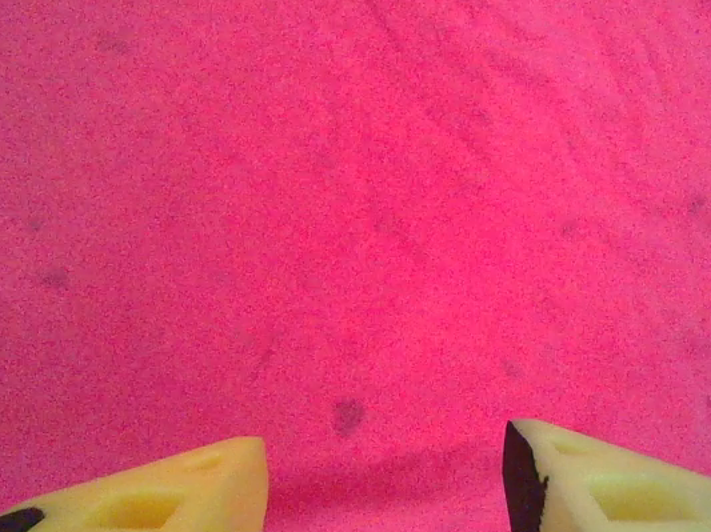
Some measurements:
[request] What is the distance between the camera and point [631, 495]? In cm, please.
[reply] Somewhere near 6.5 centimeters.
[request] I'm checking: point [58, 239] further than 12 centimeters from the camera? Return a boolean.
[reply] true
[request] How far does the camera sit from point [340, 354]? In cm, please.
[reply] Point [340, 354] sits about 20.7 centimeters away.
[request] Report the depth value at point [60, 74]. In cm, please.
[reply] Close to 17.3 centimeters.
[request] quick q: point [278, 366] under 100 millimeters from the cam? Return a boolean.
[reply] false
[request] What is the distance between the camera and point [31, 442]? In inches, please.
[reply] 6.6 inches, roughly.
